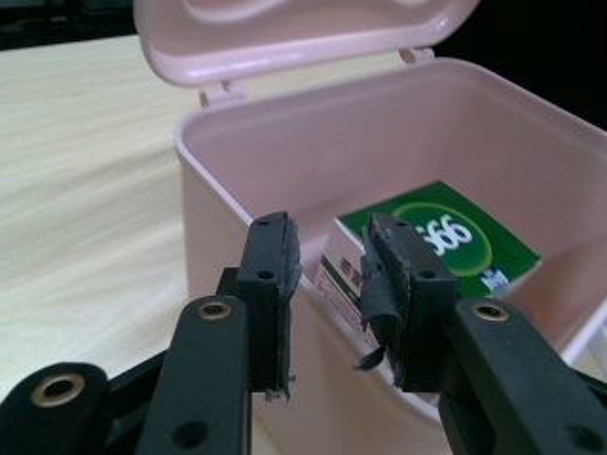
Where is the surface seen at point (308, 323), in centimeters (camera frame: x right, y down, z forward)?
(0.1, 2.6, 11.3)

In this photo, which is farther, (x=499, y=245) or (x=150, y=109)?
(x=150, y=109)

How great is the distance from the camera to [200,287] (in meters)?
0.205

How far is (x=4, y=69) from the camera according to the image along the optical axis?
40.7 centimetres

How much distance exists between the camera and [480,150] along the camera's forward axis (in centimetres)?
28.6

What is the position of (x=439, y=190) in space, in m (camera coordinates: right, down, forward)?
(0.079, -0.022, 0.242)

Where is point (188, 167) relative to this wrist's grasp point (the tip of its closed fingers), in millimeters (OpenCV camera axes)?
(-50, -24, 40)

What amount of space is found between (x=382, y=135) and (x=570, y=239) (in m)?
0.135

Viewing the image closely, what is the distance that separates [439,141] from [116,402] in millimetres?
285

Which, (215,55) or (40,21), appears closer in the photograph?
(215,55)

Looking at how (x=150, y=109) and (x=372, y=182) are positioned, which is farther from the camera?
(x=150, y=109)

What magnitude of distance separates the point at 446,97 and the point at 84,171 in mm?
277

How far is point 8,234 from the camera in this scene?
0.264 meters

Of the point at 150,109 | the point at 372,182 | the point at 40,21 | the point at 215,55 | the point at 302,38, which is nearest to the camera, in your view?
the point at 215,55

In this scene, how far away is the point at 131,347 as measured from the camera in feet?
0.740

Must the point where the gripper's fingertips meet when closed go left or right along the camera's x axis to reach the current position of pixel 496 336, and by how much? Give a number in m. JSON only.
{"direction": "right", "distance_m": 0.023}

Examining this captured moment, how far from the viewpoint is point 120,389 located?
0.064 metres

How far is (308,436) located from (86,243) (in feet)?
0.643

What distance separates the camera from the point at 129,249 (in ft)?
0.898

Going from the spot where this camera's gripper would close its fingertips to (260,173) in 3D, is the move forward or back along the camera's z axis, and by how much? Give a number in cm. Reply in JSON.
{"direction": "forward", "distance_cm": 11.0}

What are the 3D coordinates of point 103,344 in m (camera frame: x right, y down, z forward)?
(-0.110, 0.064, 0.224)

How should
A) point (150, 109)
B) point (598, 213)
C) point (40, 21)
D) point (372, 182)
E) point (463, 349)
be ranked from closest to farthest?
1. point (463, 349)
2. point (598, 213)
3. point (372, 182)
4. point (150, 109)
5. point (40, 21)

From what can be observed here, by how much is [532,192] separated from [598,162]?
1.60 inches

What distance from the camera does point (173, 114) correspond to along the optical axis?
40.0 cm

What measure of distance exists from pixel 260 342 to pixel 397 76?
0.215 m

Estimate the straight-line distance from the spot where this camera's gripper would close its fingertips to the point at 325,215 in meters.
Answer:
0.181

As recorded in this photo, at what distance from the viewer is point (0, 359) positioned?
208mm
